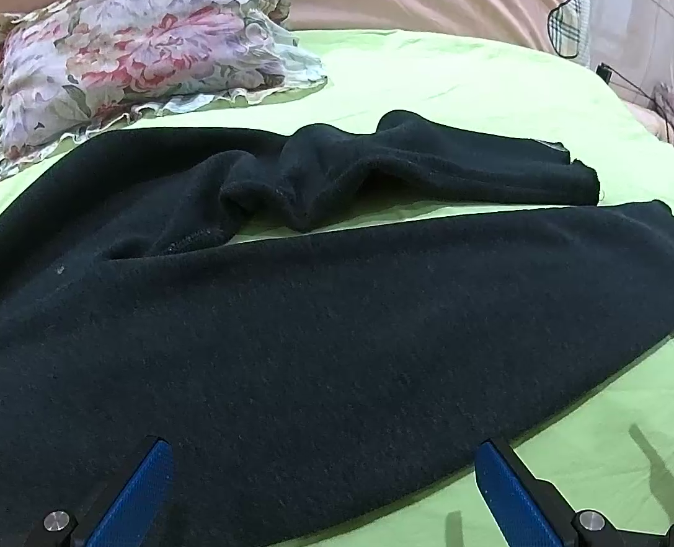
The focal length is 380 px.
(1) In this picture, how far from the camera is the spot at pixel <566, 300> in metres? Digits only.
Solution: 0.179
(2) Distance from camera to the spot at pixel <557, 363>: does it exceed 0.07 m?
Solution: yep
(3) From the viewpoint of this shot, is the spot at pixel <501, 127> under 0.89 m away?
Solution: yep
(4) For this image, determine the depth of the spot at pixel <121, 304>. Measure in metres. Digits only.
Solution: 0.175
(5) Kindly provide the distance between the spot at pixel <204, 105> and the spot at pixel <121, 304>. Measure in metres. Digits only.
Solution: 0.315
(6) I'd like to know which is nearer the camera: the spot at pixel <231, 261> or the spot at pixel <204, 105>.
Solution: spot at pixel <231, 261>
